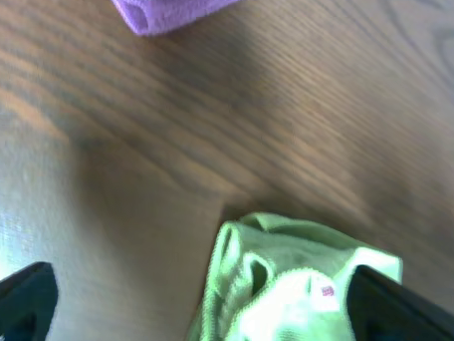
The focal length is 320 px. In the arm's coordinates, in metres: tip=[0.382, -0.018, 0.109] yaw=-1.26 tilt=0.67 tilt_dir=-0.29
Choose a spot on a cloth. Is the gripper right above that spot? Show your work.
Cloth: at (286, 260)
Going straight down, the gripper lands at: (119, 232)
Gap right in the image ~ 0.090 m
Gap up in the image ~ -0.015 m
Image right, in the arm's axes = (cos(yaw), sin(yaw)) = (cos(-1.26), sin(-1.26)) = (0.306, -0.952)
Image up, in the arm's axes = (-sin(yaw), cos(yaw)) = (0.952, 0.306)
Move = gap right * image right + gap up * image up = 0.090 * (0.306, -0.952) + (-0.015) * (0.952, 0.306) = (0.013, -0.090) m
Goal = tip + move = (0.382, -0.018) + (0.013, -0.090) = (0.395, -0.108) m
Length of the move = sqrt(0.013**2 + (-0.090)**2) = 0.091 m
Lined up (within 0.02 m)? 0.091 >= 0.02, so no
